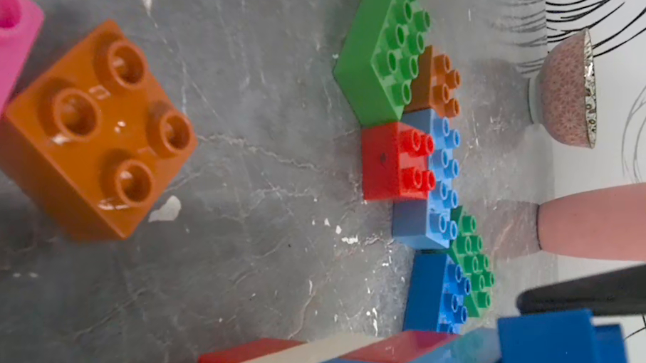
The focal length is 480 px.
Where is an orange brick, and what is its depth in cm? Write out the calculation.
Location: (97, 141)
Endpoints: (37, 202), (156, 82)
Span in pixels = √((156 − 37)² + (202 − 82)²) = 169 px
True span ≈ 3.5 cm
Distance = focal length × true span / span in pixels = 480 × 3.5 / 169 = 9.9 cm
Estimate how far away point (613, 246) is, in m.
0.498
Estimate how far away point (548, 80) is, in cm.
49.7
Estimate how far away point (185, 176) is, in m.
0.138
